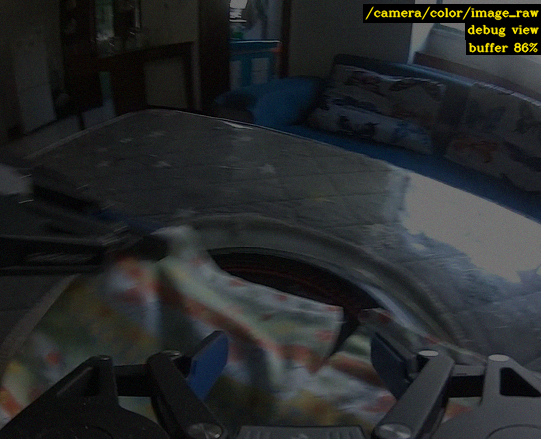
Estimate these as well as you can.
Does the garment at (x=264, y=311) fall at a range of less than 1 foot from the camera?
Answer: Yes
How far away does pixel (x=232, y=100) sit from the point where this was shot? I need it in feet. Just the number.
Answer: 4.4
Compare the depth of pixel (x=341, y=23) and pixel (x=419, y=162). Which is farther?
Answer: pixel (x=341, y=23)
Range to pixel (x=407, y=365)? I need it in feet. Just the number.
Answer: 0.3
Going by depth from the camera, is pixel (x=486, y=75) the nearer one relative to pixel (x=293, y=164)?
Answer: No
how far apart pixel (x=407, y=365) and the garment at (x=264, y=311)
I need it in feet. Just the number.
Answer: 0.4
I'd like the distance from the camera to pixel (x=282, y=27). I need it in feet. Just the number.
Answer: 6.2
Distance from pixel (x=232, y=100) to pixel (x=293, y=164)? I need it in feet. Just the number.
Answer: 3.5
